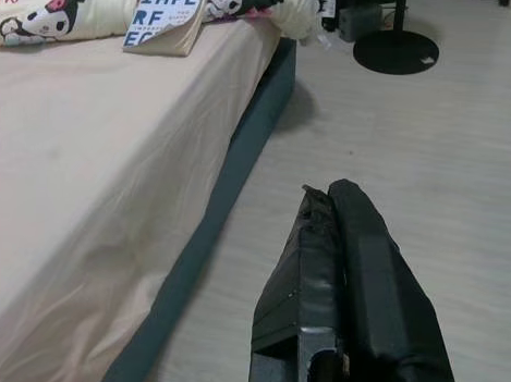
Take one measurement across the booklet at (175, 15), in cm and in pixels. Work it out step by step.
True span ≈ 14.7 cm
Edges: (136, 10), (202, 19)
Span in the image = √((202 − 136)² + (19 − 10)²) = 67 px
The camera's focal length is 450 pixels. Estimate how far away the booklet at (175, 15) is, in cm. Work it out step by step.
Depth = focal length × true span ÷ span in the image = 450 × 14.7 ÷ 67 = 98.7 cm
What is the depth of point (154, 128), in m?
0.783
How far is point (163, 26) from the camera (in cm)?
91.8
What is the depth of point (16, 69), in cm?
90.5
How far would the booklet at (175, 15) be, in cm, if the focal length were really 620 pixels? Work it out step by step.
Depth = focal length × true span ÷ span in the image = 620 × 14.7 ÷ 67 = 136.0 cm
